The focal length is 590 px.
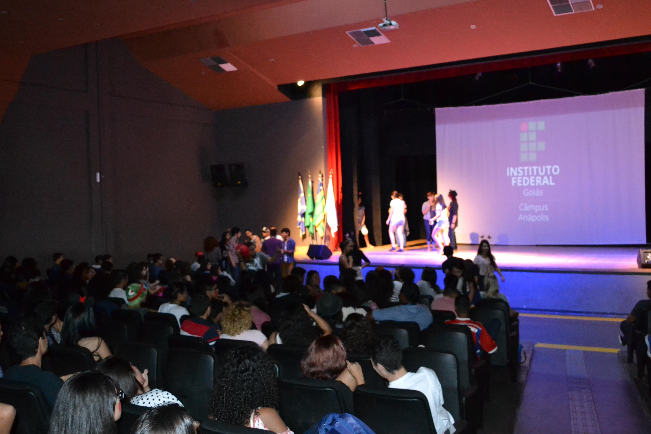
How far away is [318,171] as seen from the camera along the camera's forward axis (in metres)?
13.1

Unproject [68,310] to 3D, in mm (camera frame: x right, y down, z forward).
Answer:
(-1815, 657, 4207)

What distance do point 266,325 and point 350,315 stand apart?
3.48ft

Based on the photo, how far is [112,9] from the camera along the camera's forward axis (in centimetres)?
705

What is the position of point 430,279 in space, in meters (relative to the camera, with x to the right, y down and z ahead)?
(1.20, 0.72, 6.67)

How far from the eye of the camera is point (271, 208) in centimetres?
1371

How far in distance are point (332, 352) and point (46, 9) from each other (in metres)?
5.92

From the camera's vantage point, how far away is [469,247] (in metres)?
13.1

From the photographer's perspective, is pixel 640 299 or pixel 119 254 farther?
pixel 119 254

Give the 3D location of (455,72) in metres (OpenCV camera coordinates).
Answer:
(2.53, -2.83, 11.30)

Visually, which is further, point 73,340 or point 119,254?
point 119,254

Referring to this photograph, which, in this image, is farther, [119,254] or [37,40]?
[119,254]

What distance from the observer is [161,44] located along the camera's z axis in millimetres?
11636

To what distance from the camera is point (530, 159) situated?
1220 cm

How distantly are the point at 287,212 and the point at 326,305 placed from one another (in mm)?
8649

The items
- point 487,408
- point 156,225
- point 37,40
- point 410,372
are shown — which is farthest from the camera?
point 156,225

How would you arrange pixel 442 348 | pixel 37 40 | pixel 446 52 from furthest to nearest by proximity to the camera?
pixel 446 52, pixel 37 40, pixel 442 348

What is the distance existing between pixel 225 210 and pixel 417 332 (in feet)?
34.1

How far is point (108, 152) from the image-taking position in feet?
37.8

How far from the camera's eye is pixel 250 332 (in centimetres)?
410

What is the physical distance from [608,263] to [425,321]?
6.43 meters

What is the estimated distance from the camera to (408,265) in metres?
10.6

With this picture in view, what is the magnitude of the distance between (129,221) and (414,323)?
8.94m
